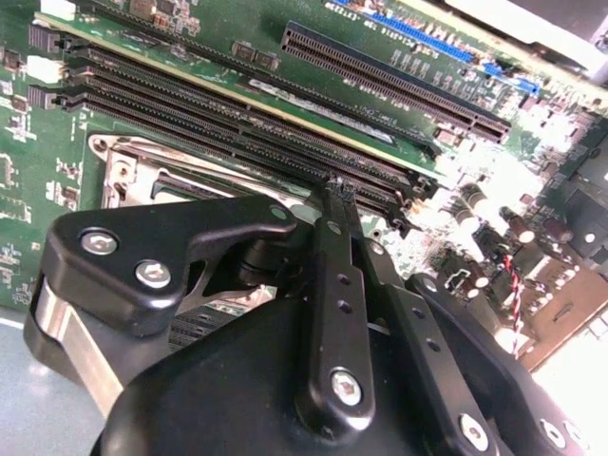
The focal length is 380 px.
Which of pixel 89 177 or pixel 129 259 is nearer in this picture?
pixel 129 259

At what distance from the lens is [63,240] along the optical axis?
6.8 cm

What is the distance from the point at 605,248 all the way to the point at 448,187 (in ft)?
0.24

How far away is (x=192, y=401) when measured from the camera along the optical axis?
0.06 m

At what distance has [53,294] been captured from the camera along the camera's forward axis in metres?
0.07

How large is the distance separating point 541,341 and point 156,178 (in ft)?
0.60

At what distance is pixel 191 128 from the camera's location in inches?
5.86

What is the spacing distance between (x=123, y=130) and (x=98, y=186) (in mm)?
31

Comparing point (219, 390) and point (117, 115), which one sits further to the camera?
point (117, 115)

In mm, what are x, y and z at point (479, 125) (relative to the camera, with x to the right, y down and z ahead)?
(66, -37, 140)

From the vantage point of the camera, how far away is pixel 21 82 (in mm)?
144

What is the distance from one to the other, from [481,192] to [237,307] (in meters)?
0.13

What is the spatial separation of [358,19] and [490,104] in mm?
60

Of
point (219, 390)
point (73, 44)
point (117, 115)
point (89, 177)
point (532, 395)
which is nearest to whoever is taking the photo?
point (219, 390)

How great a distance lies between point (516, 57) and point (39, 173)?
18.3 centimetres

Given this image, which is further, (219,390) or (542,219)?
(542,219)

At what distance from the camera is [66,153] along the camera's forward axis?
15.9cm

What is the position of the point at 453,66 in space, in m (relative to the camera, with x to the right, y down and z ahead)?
(0.055, -0.059, 0.137)

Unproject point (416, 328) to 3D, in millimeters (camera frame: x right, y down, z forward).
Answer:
(26, 23, 86)

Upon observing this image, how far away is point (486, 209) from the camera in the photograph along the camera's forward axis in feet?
0.52

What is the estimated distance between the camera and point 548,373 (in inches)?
6.39

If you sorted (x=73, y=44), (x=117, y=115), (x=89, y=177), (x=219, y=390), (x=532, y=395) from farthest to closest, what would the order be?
(x=89, y=177)
(x=117, y=115)
(x=73, y=44)
(x=532, y=395)
(x=219, y=390)

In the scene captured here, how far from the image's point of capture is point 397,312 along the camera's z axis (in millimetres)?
91
